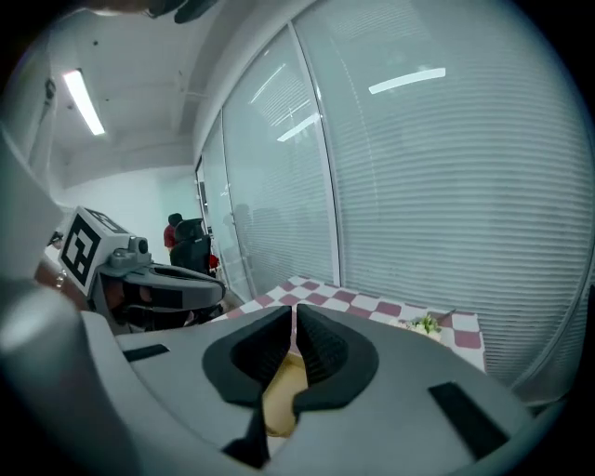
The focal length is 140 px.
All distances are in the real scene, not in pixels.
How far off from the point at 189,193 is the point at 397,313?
3475 millimetres

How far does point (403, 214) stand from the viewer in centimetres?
39.2

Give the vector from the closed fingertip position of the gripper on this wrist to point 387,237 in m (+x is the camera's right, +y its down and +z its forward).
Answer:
(0.324, -0.044, 0.341)

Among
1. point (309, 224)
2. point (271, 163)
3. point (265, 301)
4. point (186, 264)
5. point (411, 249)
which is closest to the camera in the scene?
point (411, 249)

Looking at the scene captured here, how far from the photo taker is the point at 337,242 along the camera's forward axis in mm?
567

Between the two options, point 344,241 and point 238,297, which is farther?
point 238,297

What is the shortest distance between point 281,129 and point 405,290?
37.42 inches

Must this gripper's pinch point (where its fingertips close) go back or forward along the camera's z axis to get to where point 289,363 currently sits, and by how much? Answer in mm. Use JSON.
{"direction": "forward", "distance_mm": 160}

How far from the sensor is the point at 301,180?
2.137 feet

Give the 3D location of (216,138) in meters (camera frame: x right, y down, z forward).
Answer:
(-0.983, -1.166, 1.367)

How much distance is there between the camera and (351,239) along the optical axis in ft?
1.803

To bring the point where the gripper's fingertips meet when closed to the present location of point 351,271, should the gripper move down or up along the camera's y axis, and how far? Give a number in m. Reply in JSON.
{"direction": "down", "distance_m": 0.107}

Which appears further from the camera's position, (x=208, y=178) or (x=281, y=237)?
(x=208, y=178)

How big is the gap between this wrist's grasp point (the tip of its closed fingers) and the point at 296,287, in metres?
0.575

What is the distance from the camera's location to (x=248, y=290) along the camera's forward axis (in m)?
1.492

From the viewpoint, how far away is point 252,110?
2.607 feet

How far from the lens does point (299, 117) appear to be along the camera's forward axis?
1.850 ft

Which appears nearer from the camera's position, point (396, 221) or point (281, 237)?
point (396, 221)

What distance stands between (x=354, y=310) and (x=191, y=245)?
4.059 ft

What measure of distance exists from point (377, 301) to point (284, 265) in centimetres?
58.4

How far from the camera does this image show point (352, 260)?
1.851 feet

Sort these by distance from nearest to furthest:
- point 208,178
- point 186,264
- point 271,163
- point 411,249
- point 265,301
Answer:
point 411,249, point 265,301, point 271,163, point 186,264, point 208,178

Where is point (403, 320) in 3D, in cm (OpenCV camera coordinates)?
(32.5, 26.3, 33.3)

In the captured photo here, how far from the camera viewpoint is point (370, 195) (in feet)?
1.506

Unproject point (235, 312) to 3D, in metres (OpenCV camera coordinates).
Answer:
(-0.247, 0.311, 0.494)

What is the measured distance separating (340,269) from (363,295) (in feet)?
0.479

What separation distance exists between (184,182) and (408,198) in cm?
347.1
